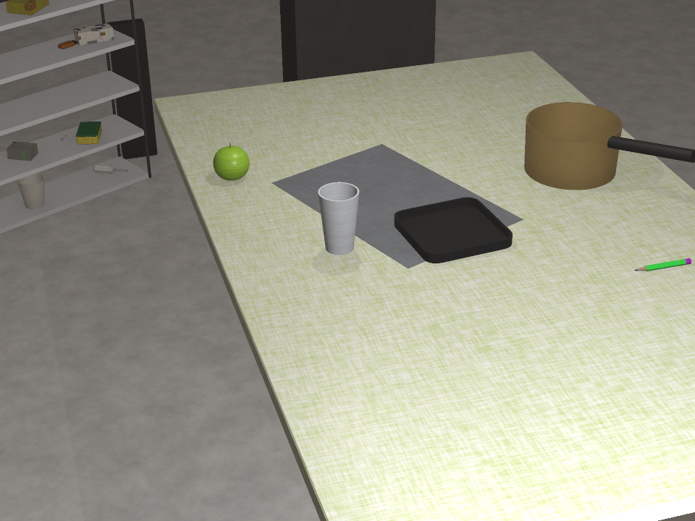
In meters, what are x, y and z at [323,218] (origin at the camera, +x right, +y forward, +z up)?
(-0.038, 1.990, 0.067)

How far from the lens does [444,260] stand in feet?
6.531

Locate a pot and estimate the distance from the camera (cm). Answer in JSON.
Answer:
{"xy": [582, 156], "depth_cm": 216.4}

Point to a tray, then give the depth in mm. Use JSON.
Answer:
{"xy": [452, 230], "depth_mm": 2074}

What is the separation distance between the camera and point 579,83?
414.2 centimetres

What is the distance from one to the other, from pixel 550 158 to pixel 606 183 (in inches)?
4.64

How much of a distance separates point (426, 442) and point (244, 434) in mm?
1031

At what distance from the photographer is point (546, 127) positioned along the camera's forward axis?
2.306 meters

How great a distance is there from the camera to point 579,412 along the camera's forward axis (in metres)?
1.656

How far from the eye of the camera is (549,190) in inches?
86.58

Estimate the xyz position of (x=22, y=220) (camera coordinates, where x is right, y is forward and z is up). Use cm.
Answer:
(-87.5, 335.5, 10.8)

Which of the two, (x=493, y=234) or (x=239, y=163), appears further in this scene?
(x=239, y=163)

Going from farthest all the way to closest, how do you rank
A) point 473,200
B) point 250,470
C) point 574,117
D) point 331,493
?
point 250,470, point 574,117, point 473,200, point 331,493

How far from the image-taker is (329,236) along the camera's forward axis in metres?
2.002

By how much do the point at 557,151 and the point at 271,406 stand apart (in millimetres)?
880

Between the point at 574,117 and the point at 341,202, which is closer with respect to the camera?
the point at 341,202

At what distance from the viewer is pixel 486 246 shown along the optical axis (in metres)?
2.008

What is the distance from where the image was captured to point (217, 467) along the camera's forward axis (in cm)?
249.2

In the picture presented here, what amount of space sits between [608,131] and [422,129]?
1.196 ft
